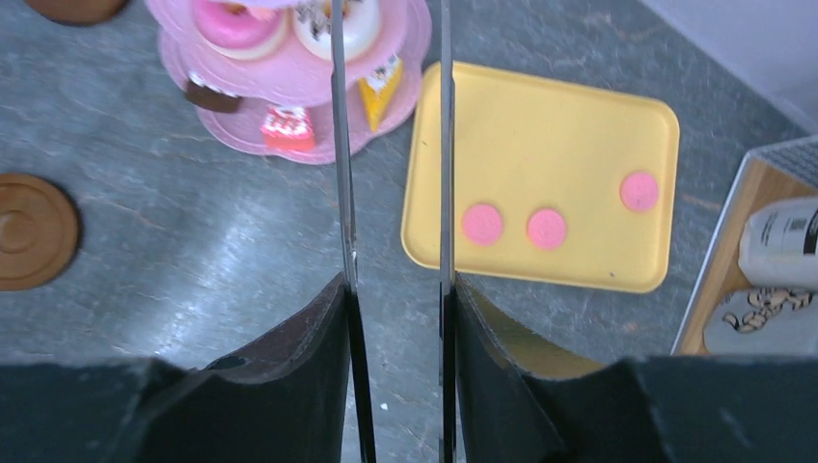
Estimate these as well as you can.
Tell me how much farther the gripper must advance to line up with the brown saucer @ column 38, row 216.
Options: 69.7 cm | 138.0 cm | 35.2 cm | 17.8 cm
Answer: 17.8 cm
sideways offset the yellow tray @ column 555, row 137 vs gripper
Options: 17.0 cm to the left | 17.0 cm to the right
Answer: 17.0 cm to the right
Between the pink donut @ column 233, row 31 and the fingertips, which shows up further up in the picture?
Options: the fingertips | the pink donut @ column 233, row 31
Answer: the pink donut @ column 233, row 31
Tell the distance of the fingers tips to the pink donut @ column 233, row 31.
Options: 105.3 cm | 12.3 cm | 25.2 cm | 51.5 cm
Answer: 25.2 cm
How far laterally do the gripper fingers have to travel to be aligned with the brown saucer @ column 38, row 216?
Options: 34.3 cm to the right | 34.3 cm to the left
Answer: 34.3 cm to the left
